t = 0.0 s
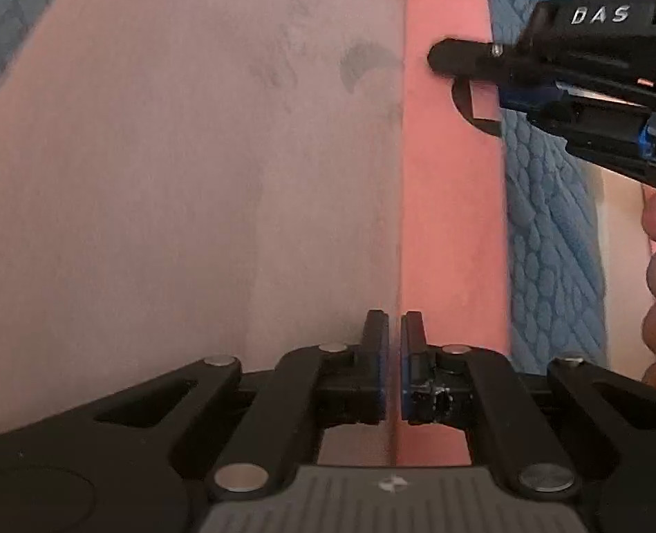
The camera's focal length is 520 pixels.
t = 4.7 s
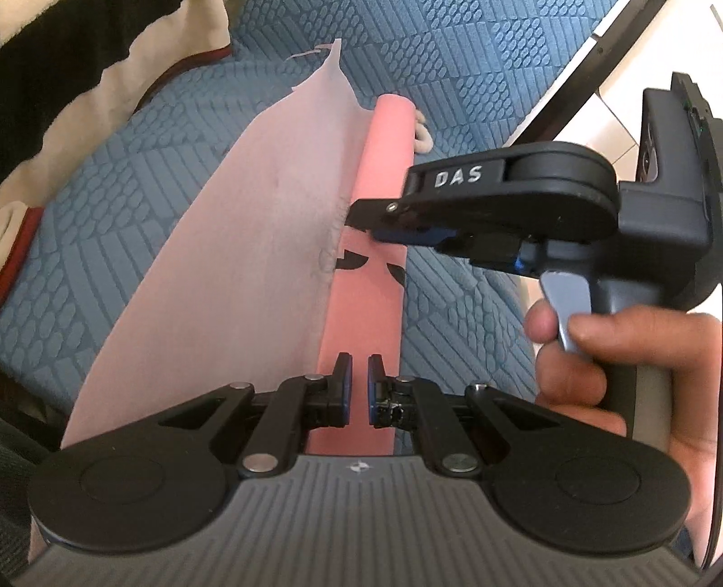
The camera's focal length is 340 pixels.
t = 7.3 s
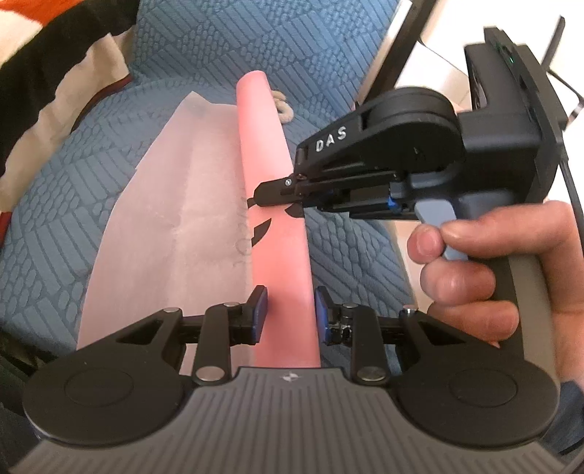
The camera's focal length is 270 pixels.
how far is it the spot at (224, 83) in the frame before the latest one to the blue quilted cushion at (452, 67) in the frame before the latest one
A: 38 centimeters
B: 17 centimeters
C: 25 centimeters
C
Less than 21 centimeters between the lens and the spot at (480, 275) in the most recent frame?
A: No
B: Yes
B
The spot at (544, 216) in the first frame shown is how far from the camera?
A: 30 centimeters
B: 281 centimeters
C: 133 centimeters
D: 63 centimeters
A
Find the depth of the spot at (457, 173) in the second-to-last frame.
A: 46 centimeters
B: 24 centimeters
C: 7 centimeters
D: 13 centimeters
D
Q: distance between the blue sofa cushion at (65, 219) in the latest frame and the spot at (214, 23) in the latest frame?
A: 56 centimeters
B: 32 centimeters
B
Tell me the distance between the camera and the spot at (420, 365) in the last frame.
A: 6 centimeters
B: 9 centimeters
A
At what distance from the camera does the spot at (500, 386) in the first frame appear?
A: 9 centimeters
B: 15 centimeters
A
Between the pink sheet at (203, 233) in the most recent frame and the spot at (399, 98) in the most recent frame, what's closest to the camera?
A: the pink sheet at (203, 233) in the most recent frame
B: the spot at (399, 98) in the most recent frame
B
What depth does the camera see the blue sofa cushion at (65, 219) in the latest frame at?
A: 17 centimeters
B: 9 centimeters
A
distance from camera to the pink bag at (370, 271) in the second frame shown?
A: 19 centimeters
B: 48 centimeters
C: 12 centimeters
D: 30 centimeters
A
